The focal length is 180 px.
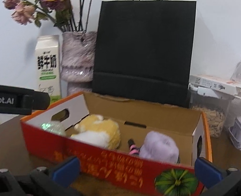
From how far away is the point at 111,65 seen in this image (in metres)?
0.466

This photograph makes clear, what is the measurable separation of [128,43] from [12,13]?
0.350 m

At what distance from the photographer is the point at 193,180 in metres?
0.194

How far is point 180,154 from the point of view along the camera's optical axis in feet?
1.114

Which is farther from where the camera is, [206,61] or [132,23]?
[206,61]

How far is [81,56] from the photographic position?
485 millimetres

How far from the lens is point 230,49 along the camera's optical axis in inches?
16.77

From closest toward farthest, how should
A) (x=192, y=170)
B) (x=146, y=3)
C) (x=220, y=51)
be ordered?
(x=192, y=170) < (x=146, y=3) < (x=220, y=51)

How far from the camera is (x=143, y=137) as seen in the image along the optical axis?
0.407 metres

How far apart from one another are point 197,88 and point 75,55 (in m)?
0.336

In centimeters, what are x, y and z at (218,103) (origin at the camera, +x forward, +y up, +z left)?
(38.6, -0.8, -24.0)

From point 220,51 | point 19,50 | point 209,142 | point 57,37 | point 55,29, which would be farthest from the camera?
point 19,50

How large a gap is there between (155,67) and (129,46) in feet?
0.276

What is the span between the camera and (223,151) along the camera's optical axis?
0.343 meters

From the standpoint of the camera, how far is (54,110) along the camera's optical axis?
1.272 ft

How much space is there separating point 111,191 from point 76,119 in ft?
0.839

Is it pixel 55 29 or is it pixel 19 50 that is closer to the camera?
pixel 55 29

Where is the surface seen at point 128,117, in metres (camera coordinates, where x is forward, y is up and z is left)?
(0.466, -0.052, -0.022)

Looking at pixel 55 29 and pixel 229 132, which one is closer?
pixel 229 132

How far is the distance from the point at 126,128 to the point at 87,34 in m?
0.280

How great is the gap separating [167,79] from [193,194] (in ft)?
0.894

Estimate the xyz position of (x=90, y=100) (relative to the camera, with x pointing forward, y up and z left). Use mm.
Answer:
(495, -6, 84)

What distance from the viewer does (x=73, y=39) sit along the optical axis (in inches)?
18.58
